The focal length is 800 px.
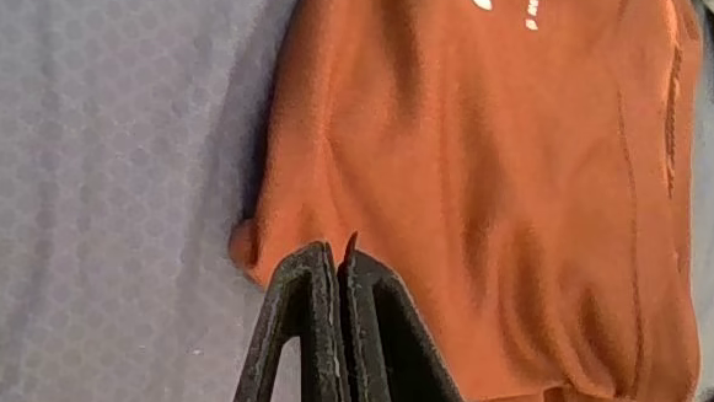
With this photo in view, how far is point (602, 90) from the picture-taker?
0.382m

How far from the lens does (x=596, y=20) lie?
1.258ft

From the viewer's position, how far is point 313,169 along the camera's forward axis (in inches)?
11.09

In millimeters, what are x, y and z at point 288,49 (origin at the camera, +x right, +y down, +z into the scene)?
(-25, -53, 289)

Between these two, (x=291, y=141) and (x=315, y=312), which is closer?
(x=315, y=312)

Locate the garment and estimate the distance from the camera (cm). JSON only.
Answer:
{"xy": [498, 153], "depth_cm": 32.4}

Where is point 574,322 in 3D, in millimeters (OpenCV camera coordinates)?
(95, 55, 361)

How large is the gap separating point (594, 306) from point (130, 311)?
0.671 feet

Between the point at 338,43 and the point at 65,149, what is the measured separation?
10.3cm

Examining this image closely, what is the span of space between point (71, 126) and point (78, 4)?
3.6cm

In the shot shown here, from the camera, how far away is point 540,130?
349 mm

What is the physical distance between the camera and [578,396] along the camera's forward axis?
1.279 feet

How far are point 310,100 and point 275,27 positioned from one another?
0.034 m

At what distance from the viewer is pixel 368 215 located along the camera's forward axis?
1.000 ft

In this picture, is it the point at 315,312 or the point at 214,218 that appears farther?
the point at 214,218

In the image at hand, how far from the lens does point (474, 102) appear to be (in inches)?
12.67

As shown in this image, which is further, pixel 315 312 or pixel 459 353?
pixel 459 353

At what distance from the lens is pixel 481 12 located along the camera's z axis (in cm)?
33.0
